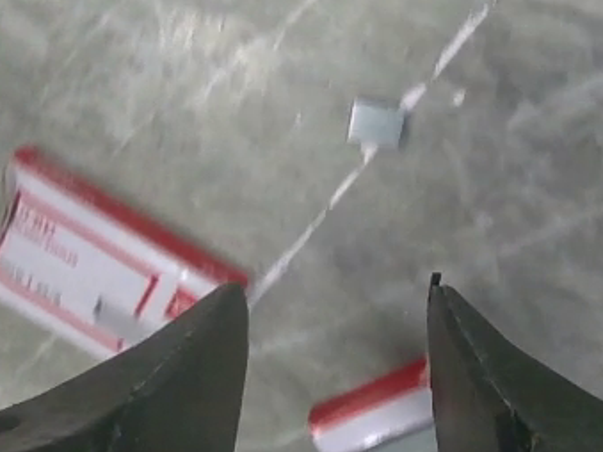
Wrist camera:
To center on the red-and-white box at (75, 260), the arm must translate left.
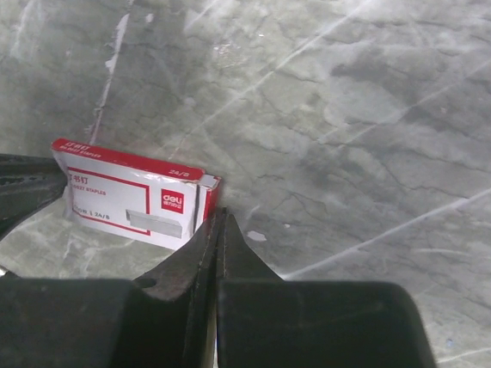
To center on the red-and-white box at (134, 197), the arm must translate left.
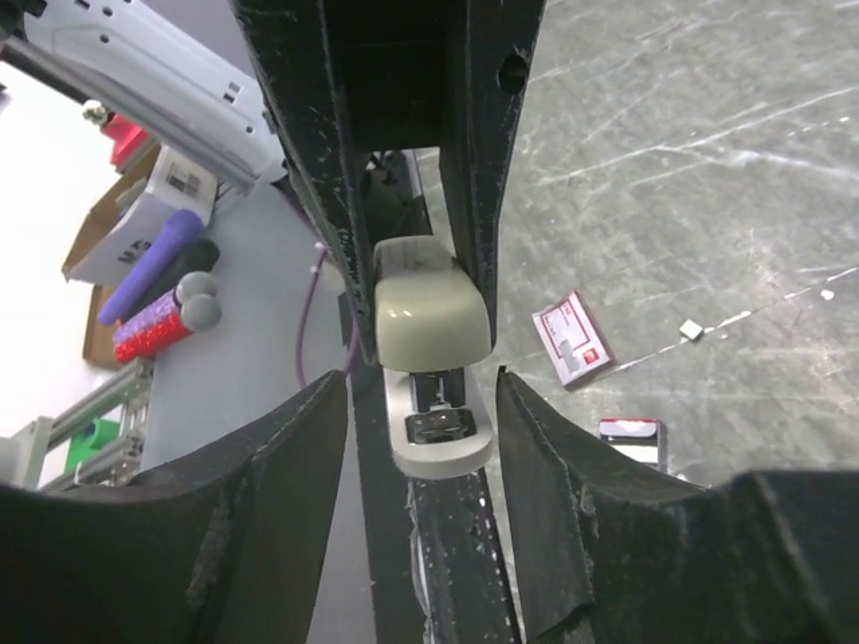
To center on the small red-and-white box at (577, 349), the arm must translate right.
